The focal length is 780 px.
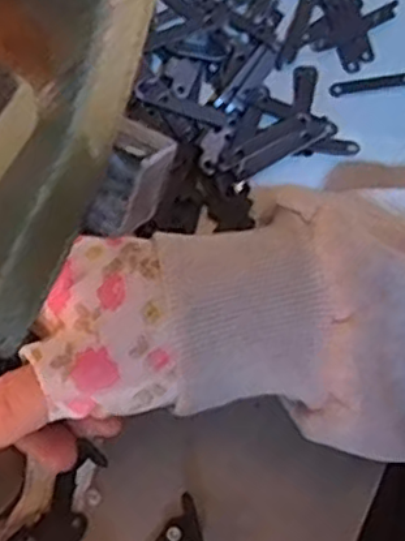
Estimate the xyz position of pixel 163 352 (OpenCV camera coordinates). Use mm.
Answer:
(-13, 27, 254)

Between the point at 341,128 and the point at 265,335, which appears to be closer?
the point at 265,335

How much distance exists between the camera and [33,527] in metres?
0.316

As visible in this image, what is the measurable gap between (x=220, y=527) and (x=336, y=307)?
0.127m

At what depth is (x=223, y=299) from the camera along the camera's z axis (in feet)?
0.844

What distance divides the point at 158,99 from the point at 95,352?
18.2 centimetres

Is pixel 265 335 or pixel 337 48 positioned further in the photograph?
pixel 337 48

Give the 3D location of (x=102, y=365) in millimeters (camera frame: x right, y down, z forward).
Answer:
(-32, 31, 250)

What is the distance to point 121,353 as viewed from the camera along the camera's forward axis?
9.87 inches

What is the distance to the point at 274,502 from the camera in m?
0.333

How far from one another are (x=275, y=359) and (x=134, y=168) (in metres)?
0.124

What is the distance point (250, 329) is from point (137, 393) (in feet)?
0.141

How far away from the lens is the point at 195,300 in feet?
0.837

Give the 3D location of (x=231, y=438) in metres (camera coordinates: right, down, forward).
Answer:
(0.012, 0.073, 0.340)

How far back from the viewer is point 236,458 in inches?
13.29

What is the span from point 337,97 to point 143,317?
0.682 feet

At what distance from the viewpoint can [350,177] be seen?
391mm

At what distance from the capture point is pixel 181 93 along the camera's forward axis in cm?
39.9

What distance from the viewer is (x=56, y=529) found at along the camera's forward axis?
0.319m

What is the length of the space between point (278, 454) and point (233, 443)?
0.020 metres
